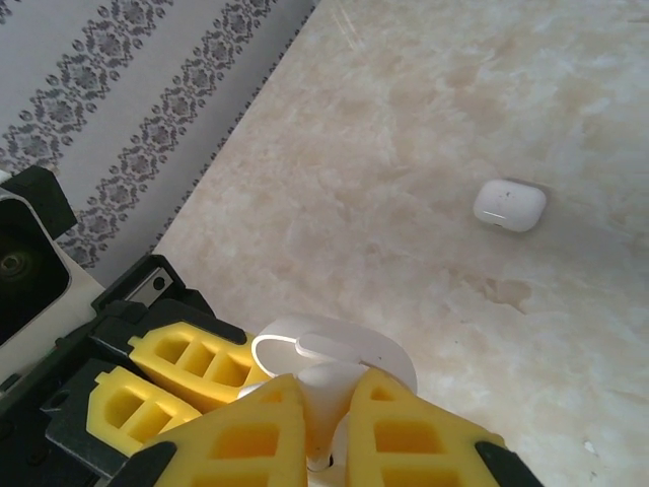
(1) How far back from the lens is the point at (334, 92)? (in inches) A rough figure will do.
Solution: 23 inches.
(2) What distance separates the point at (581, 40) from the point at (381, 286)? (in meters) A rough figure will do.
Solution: 0.34 meters.
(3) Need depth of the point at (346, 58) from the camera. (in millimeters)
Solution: 612 millimeters.
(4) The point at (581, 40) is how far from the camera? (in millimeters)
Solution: 422 millimeters.
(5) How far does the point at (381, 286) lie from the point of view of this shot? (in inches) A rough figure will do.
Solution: 17 inches.
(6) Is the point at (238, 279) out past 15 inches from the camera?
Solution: Yes.
